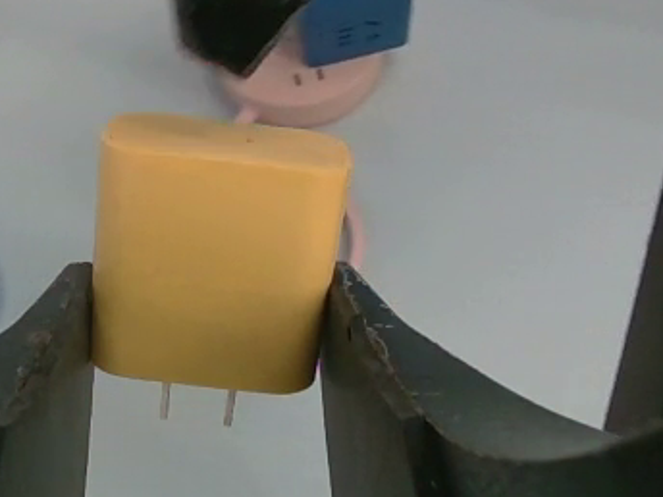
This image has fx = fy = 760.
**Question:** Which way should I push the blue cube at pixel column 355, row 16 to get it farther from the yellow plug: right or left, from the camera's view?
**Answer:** right

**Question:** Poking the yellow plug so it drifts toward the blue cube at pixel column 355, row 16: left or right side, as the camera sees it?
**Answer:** left

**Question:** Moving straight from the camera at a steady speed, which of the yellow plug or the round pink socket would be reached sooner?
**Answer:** the yellow plug

